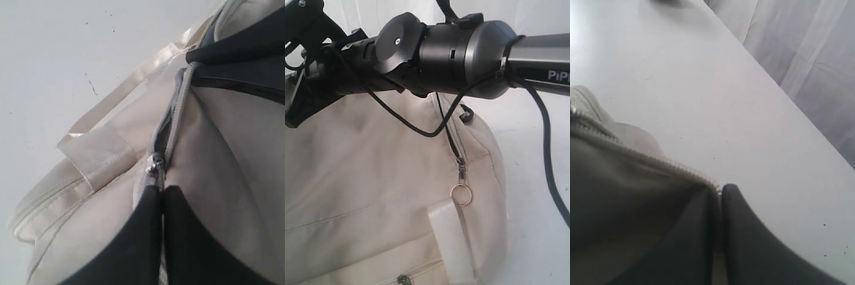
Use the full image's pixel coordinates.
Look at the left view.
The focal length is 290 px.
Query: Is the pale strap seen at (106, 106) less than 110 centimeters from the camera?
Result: Yep.
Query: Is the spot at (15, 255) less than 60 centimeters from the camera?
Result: Yep.
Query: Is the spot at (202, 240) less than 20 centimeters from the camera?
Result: Yep.
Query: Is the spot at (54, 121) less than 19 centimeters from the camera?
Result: Nope.
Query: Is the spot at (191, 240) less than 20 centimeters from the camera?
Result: Yep.
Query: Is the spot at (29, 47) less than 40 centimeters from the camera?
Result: Nope.
